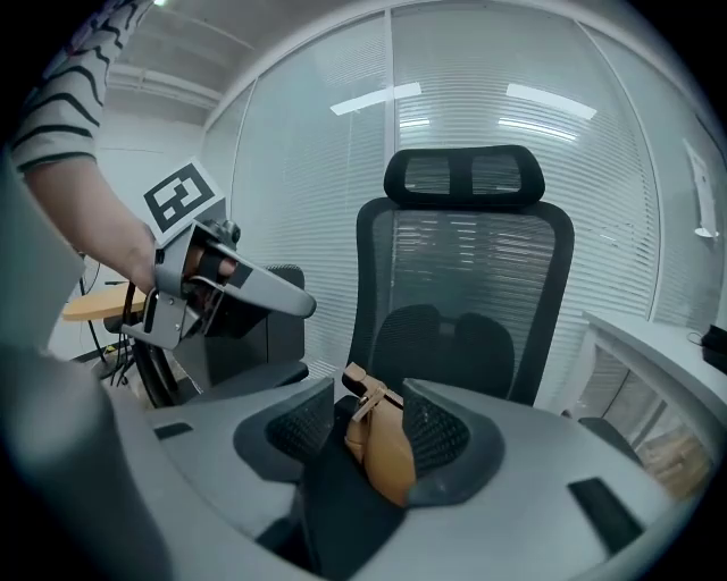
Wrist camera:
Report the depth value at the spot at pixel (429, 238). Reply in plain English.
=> Maybe 38 cm.
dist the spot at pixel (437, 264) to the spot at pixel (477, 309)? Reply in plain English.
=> It's about 13 cm.
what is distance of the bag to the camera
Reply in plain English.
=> I'd estimate 19 cm.
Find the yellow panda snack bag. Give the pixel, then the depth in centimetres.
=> The camera can't see the yellow panda snack bag from here.
